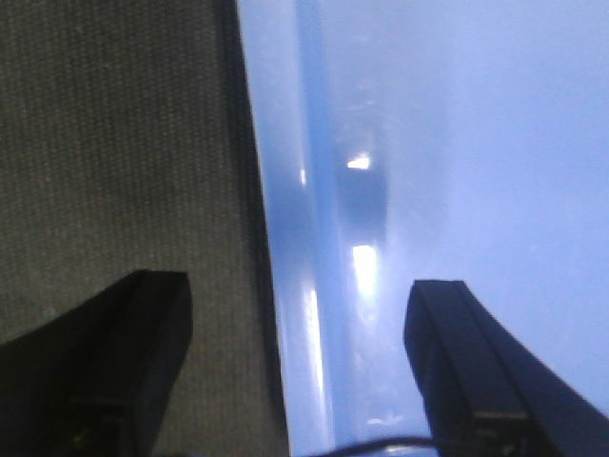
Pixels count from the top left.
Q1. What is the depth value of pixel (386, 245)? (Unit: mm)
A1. 175 millimeters

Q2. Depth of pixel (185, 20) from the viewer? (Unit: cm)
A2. 15.5 centimeters

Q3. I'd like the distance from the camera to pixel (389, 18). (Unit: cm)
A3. 15.7 centimeters

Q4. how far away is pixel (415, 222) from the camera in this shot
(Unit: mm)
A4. 173 millimeters

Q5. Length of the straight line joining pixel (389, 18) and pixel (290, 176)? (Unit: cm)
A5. 6.2 centimeters

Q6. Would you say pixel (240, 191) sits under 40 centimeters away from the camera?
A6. Yes

